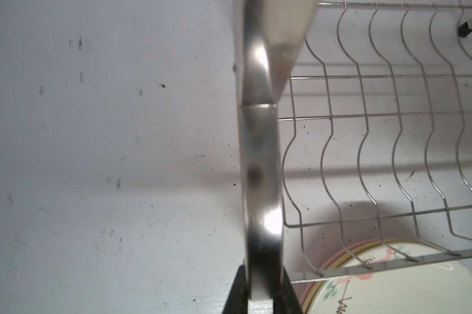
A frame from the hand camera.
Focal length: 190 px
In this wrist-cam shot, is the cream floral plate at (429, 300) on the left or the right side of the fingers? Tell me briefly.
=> Pretty sure it's right.
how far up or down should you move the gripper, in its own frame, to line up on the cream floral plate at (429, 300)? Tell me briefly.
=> I'd say 103 mm down.
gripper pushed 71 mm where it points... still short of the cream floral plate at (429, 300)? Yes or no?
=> no
